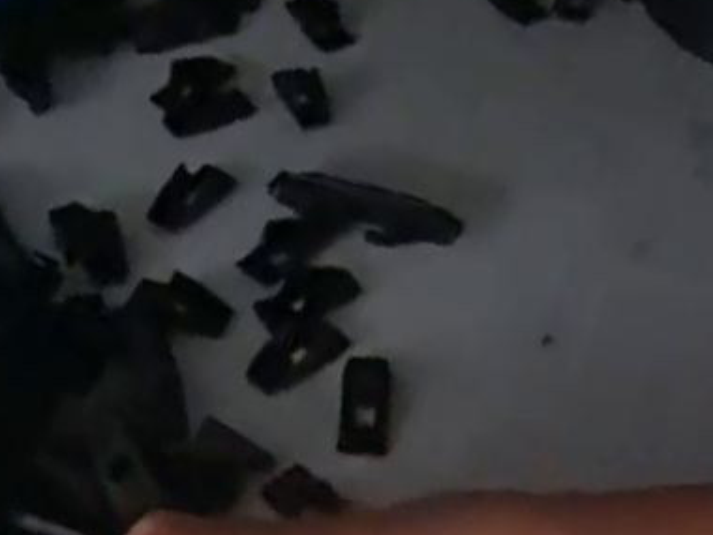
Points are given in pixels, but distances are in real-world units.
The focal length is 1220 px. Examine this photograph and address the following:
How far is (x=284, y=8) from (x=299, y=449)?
0.269m

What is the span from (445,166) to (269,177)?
78 mm

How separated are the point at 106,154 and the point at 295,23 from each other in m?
0.133

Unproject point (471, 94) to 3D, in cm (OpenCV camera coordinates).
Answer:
(5.4, -8.1, 56.6)

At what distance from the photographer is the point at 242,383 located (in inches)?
18.09

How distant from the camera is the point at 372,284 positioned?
0.497m

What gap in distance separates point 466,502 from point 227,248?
0.187 meters

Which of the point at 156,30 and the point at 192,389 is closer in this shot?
the point at 192,389

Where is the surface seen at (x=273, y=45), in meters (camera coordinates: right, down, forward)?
(-0.041, -0.109, 0.592)

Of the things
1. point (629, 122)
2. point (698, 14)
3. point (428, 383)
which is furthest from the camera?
point (698, 14)

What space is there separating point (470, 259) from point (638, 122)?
120 millimetres

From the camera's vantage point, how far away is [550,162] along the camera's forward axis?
544 mm

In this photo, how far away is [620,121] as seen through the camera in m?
0.569

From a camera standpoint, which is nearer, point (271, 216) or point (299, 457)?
point (299, 457)

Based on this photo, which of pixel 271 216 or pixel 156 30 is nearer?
pixel 271 216

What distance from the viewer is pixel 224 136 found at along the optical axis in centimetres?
55.3

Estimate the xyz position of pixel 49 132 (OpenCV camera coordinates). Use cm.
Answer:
(-13.7, -6.1, 54.4)

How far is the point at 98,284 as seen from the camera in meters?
0.492

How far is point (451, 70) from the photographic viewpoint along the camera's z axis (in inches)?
22.83

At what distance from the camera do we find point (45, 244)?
50.2 centimetres

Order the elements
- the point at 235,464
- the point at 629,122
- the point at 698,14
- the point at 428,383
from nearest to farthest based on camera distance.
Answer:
the point at 235,464, the point at 428,383, the point at 629,122, the point at 698,14

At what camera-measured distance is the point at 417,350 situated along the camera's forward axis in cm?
47.9

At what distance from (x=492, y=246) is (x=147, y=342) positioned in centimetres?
15.1
